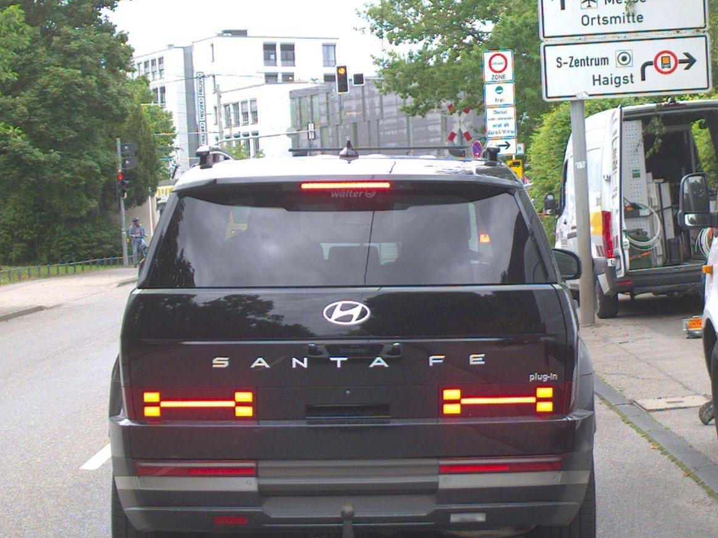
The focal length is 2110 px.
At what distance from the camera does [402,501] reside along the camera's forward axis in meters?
7.43

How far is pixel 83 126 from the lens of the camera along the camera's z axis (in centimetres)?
6107

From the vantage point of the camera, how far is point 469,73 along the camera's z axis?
6353 cm

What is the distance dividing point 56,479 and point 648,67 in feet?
46.7

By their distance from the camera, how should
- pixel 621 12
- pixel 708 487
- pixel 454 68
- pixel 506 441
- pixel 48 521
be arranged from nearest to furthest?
pixel 506 441
pixel 48 521
pixel 708 487
pixel 621 12
pixel 454 68

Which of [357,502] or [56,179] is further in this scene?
[56,179]

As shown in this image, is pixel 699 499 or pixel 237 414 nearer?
pixel 237 414

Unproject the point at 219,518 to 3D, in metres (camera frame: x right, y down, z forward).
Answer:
(-0.49, 0.87, 7.45)

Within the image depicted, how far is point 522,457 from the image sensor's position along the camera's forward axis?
24.4 feet

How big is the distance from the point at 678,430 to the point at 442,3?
5406cm

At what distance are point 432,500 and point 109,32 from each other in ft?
179

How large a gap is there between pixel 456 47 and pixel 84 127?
37.7 feet

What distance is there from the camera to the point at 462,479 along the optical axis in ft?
24.4

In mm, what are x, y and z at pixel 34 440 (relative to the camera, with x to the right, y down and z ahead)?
(-2143, 1128, 14025)

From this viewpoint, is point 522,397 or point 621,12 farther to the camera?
point 621,12

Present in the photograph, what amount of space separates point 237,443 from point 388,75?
63.4 metres

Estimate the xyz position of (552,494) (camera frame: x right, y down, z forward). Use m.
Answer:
(0.69, 0.79, 7.46)

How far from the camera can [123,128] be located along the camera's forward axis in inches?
2886

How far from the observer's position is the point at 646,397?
16.3 metres

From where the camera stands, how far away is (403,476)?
7.48 m

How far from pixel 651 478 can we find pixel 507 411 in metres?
4.38

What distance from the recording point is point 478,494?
745cm

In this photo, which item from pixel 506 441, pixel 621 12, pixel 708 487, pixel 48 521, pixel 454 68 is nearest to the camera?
pixel 506 441
